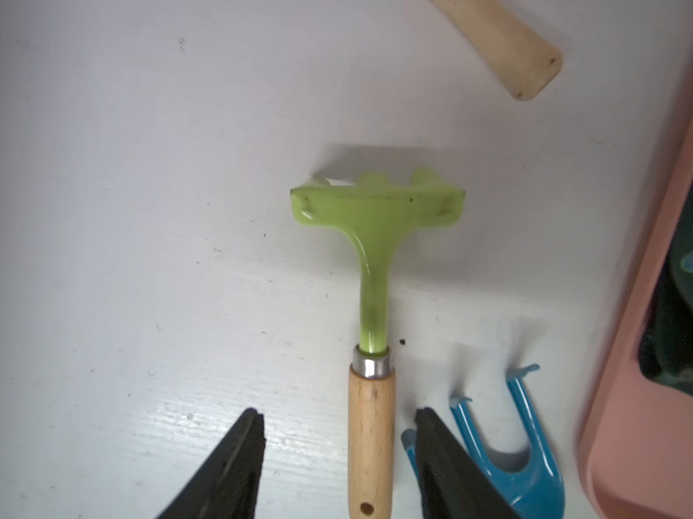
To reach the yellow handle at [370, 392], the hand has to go right.
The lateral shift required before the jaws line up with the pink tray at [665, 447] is 17.2 centimetres right.
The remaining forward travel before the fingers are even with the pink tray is 3.3 centimetres.
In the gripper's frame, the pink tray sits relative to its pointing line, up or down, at 6.3 centimetres down.
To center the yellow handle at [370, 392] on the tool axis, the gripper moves 1.6 centimetres right and 2.3 centimetres down.
